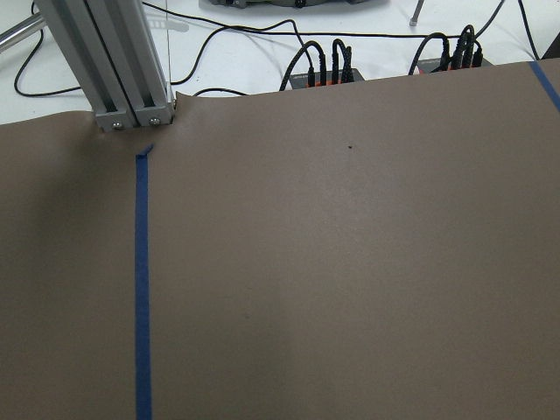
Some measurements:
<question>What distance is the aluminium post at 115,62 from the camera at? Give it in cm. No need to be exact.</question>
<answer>31</answer>
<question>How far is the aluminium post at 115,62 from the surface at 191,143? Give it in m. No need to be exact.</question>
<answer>0.09</answer>
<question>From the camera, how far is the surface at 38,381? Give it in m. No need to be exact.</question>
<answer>0.27</answer>
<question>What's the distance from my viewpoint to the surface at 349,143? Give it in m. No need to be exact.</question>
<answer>0.37</answer>
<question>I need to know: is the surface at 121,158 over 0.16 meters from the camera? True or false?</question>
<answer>true</answer>
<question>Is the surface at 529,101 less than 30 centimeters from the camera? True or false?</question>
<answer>false</answer>
